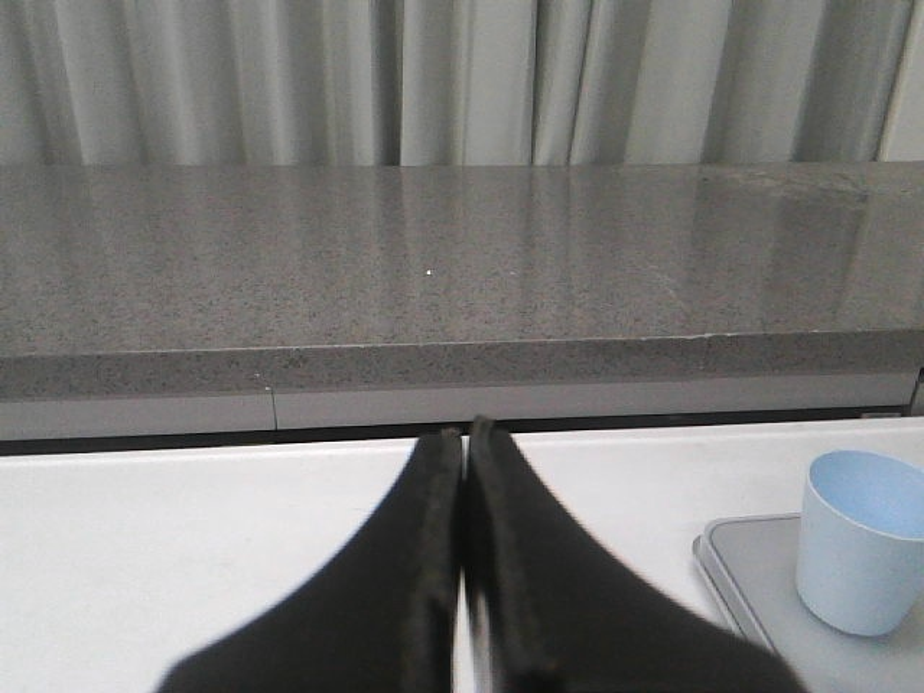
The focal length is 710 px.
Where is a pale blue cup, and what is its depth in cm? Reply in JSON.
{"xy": [861, 527], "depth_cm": 36.2}
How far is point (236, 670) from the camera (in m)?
0.058
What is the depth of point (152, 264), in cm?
73.5
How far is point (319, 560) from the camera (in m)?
0.498
